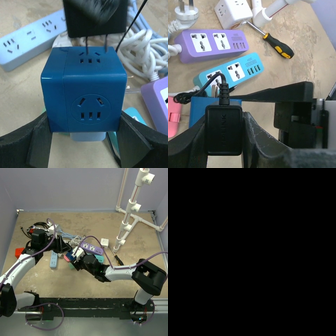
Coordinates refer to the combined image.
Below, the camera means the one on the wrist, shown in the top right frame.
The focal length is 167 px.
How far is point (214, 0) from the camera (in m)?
0.39
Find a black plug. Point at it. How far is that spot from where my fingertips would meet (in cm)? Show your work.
Where the fingertips would meet: pixel (228, 114), depth ≈ 14.8 cm
Black plug: pixel (223, 132), depth ≈ 11.9 cm
Forward = object depth − fingertip depth = 11.9 − 14.8 = -2.9 cm
Right of the fingertips ≈ -0.2 cm
Down from the fingertips ≈ 0.8 cm
Distance = √(forward² + right² + down²) = √((-2.9)² + (-0.2)² + 0.8²) = 3.0 cm
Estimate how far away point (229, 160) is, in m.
0.33
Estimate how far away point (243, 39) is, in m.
0.37
